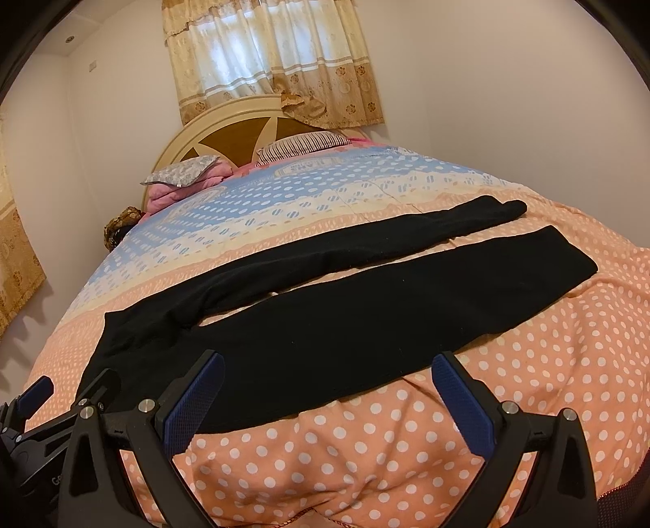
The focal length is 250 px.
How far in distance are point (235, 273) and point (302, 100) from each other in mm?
1743

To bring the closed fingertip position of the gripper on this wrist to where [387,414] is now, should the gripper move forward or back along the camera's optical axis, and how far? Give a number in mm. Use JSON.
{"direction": "forward", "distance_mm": 47}

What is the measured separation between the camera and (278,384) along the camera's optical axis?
211mm

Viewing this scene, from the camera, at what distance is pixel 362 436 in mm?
165

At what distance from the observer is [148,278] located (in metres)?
0.49

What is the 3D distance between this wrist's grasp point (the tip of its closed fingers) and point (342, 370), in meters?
0.09

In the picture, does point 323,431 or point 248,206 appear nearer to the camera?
point 323,431

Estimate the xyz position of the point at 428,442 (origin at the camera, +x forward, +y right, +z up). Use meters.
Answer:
(0.154, 0.079, -0.127)

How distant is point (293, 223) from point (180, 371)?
385 millimetres

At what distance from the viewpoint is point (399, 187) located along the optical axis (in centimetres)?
59.8

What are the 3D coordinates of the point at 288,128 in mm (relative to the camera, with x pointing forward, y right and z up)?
(1593, -290, 1115)

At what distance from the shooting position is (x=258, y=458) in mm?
164

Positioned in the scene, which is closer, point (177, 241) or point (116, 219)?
point (177, 241)

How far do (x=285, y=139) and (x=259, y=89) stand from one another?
519 mm

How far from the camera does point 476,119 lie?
1191 mm

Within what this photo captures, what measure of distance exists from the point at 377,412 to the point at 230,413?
0.439ft

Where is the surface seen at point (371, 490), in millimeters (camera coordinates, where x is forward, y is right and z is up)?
(140, 34, -163)

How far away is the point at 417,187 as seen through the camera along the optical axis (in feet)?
1.87

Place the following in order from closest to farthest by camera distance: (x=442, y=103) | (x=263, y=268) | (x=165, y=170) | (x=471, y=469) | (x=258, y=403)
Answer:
(x=471, y=469), (x=258, y=403), (x=263, y=268), (x=165, y=170), (x=442, y=103)

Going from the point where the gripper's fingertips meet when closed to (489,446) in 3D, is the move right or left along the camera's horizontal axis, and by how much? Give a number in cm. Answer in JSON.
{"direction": "right", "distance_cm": 4.7}

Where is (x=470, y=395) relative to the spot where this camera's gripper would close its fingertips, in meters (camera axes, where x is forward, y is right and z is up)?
(-0.059, 0.049, -0.004)

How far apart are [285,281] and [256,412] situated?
16.0cm

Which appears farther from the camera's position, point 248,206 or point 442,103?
point 442,103

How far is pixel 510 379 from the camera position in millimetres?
168

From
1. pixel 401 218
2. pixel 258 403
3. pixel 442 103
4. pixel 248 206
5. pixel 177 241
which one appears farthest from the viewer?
pixel 442 103

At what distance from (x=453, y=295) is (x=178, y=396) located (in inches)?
9.93

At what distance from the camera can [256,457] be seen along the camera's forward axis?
0.539 feet
